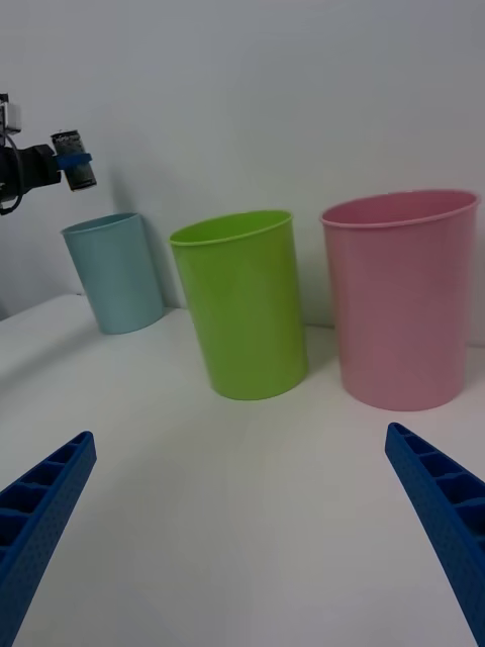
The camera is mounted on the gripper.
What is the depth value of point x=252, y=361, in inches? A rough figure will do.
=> 20 in or so.
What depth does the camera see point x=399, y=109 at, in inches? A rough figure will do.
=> Close to 17 in.
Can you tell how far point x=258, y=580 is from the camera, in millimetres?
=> 320 mm, roughly.
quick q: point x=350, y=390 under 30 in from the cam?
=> Yes.
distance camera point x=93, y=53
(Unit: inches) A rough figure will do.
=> It's 26 in away.
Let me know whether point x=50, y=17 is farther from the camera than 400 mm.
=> Yes.
